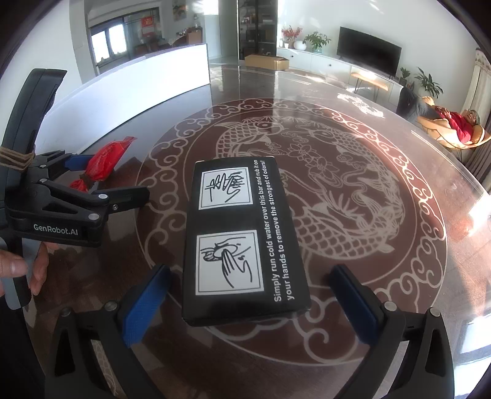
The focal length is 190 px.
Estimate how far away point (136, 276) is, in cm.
11.1
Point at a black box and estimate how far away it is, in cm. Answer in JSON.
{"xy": [242, 236], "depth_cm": 10.0}
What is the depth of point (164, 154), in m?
0.19
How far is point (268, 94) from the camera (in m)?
0.30
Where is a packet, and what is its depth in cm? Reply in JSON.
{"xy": [102, 162], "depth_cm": 14.1}
